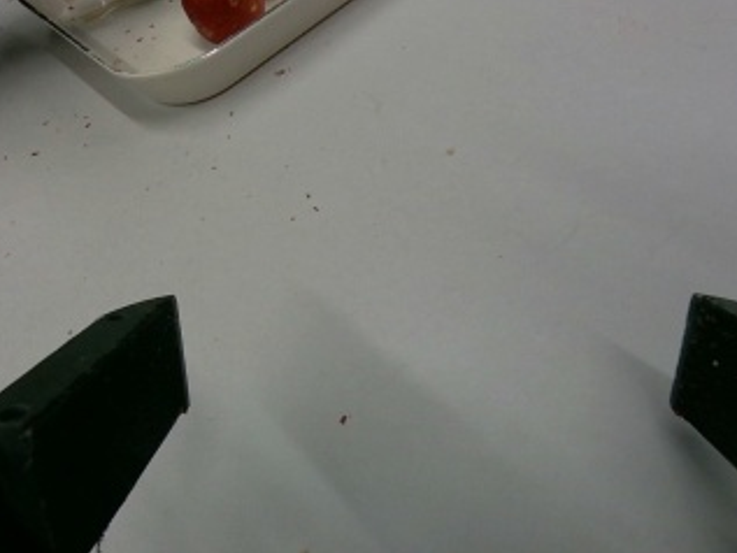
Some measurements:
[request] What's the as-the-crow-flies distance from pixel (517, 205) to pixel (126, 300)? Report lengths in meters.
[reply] 0.112 m
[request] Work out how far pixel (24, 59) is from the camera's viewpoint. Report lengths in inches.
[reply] 9.3 in
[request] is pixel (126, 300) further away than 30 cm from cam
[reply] no
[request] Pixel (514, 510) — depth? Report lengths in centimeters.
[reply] 9.6 cm
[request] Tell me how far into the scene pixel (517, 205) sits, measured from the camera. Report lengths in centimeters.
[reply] 13.5 cm
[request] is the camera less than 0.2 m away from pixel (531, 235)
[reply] yes
